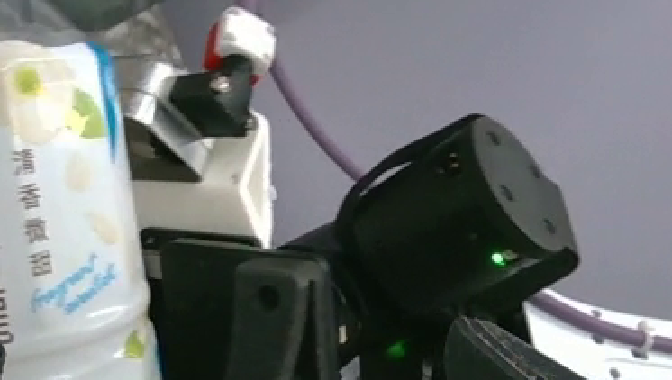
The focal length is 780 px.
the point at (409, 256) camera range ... 11.5 inches
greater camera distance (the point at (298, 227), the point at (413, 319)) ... The point at (298, 227)
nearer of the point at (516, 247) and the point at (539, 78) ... The point at (516, 247)
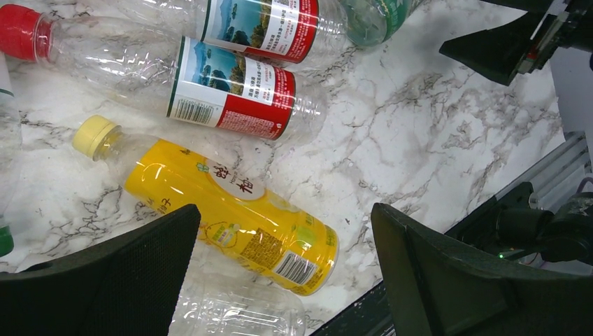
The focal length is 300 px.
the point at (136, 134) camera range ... 9.2 inches
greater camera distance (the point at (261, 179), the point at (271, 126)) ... The point at (261, 179)
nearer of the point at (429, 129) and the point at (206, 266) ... The point at (206, 266)
